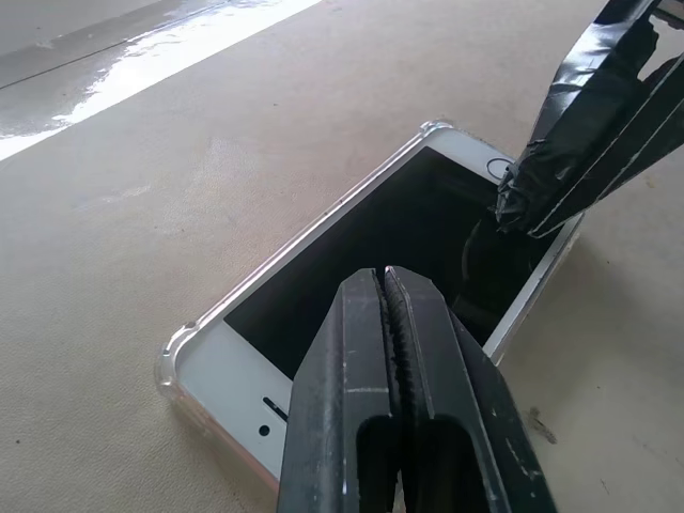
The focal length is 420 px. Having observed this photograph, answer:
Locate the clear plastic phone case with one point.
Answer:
(171,363)

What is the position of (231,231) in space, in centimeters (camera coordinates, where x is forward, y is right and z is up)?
(12.4, -3.3, 0.8)

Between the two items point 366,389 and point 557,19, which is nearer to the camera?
point 366,389

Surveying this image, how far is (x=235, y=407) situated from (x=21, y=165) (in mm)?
105

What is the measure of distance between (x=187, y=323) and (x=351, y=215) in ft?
0.184

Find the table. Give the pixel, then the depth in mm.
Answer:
(160,192), 130 mm

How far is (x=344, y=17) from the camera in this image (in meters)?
0.211

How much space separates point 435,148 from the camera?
14.7 cm

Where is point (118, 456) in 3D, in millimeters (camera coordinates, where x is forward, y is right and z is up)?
(87, -47, -42)

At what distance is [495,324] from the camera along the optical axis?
0.111 meters

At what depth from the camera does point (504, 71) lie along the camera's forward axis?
203mm

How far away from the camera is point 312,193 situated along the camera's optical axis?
13.7cm

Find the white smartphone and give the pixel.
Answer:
[374,257]

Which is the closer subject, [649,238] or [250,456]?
[250,456]

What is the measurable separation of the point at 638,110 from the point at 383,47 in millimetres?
132

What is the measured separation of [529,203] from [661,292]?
0.170 feet

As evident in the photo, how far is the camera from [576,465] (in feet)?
0.307

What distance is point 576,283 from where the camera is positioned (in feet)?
0.413

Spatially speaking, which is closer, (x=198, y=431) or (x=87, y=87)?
(x=198, y=431)

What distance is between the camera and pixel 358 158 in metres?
0.150
